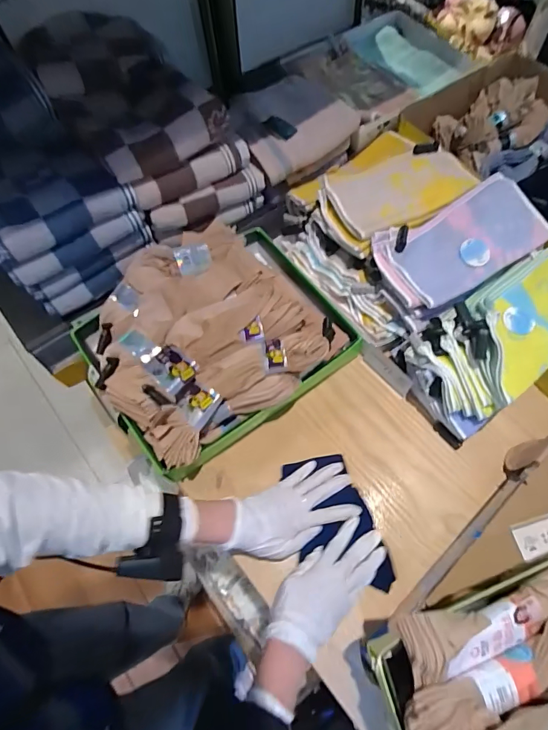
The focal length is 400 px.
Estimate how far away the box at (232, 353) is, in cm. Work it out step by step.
Edges: (107, 409), (295, 267)
True size ≈ 34.7 cm
Size in pixels = sqrt((295 - 107)^2 + (409 - 267)^2) = 236 px
Distance = focal length * true size / size in pixels = 400 * 34.7 / 236 = 58.8 cm
